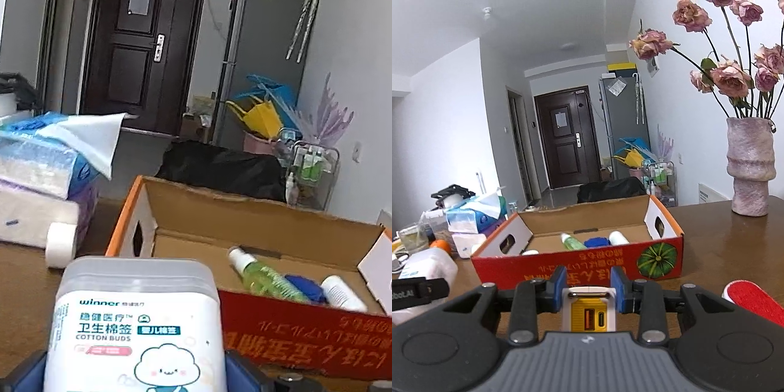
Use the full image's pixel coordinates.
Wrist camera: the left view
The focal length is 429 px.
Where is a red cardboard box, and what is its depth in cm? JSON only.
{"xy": [329, 348], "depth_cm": 31.3}
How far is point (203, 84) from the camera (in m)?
4.418
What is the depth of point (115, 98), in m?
4.579
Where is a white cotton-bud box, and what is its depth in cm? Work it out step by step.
Pixel: (134, 353)
Edge pixels: (47, 367), (226, 366)
Size in pixels = sqrt((226 - 47)**2 + (367 - 366)**2) = 179 px
True size ~ 5.5 cm
Distance = focal length * true size / size in pixels = 429 * 5.5 / 179 = 13.2 cm
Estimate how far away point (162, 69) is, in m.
4.394
